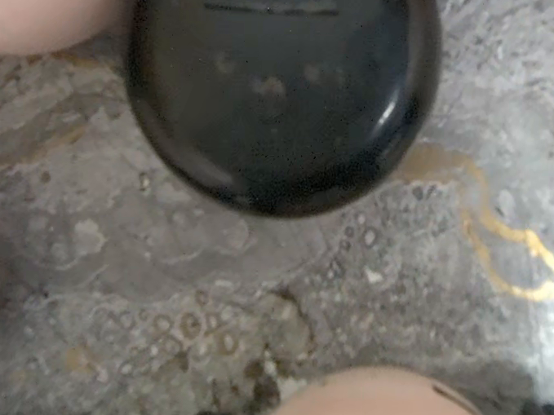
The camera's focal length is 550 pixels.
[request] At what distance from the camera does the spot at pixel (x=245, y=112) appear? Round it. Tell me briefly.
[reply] Along the camera's viewing axis, the spot at pixel (x=245, y=112) is 3 in out.
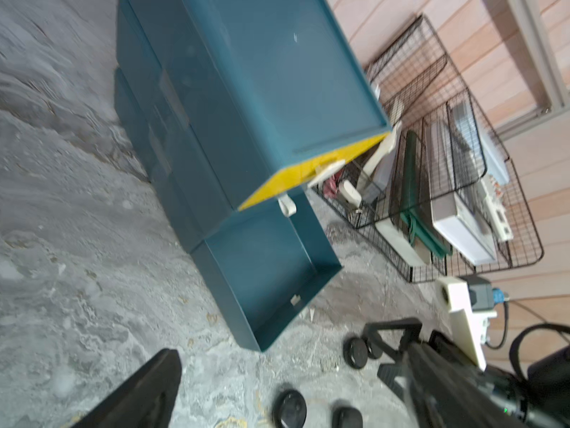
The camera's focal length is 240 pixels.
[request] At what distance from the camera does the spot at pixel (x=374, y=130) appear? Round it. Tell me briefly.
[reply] Along the camera's viewing axis, the spot at pixel (x=374, y=130) is 9 in out.
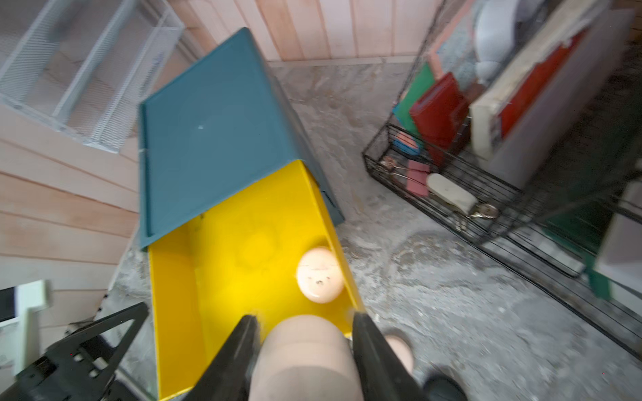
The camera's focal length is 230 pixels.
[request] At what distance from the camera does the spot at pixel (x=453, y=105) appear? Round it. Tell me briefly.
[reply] Along the camera's viewing axis, the spot at pixel (x=453, y=105) is 13 in out.
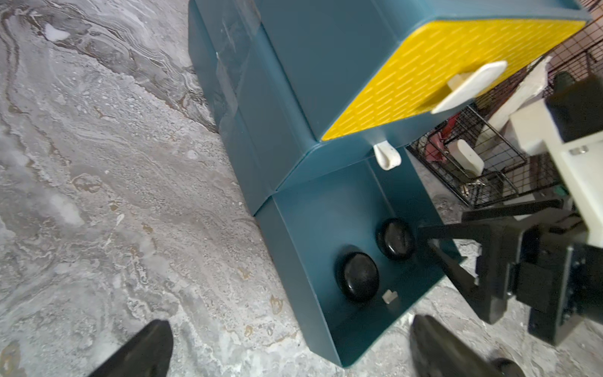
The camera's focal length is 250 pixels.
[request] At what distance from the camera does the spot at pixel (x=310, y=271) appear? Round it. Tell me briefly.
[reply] Along the camera's viewing axis, the spot at pixel (x=310, y=271) is 11 in out.
